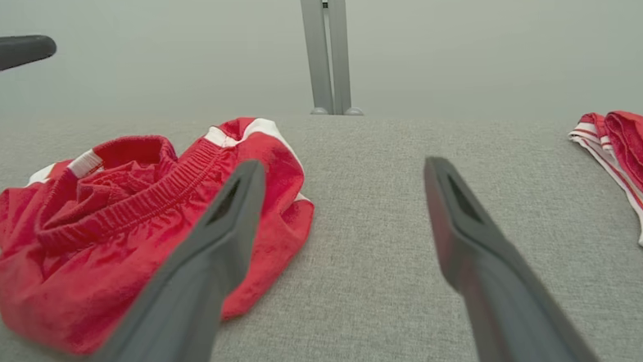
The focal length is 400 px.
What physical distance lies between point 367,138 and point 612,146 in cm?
21.1

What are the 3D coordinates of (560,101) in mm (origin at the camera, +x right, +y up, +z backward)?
(420, 138, -691)

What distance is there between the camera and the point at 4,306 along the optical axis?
23.8 cm

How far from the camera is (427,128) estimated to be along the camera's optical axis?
419mm

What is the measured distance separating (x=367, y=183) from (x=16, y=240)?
0.824 ft

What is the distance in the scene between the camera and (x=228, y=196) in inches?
3.79

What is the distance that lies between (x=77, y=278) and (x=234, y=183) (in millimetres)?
167

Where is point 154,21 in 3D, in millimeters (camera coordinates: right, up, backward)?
(-331, 314, -775)

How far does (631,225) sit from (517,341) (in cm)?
27.6

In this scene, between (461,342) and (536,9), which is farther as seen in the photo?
(536,9)

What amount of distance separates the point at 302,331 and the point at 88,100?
91.1 cm

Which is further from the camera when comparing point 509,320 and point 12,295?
point 12,295

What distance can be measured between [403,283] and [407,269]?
1.1 cm

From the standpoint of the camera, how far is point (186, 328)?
6.8cm

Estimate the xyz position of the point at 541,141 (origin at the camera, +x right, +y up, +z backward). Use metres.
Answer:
(0.208, 0.037, -0.377)

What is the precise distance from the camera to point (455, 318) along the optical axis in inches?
9.08

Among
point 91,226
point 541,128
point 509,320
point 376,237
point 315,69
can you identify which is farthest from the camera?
point 315,69

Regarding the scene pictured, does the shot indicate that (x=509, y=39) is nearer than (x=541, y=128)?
No

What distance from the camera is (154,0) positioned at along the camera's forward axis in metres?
0.75

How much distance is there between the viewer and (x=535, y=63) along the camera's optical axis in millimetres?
663

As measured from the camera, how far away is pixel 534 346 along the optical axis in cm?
6.3

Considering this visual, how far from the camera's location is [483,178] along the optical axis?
33.0 centimetres

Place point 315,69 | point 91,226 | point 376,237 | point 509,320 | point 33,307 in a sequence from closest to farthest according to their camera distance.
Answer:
point 509,320
point 33,307
point 91,226
point 376,237
point 315,69
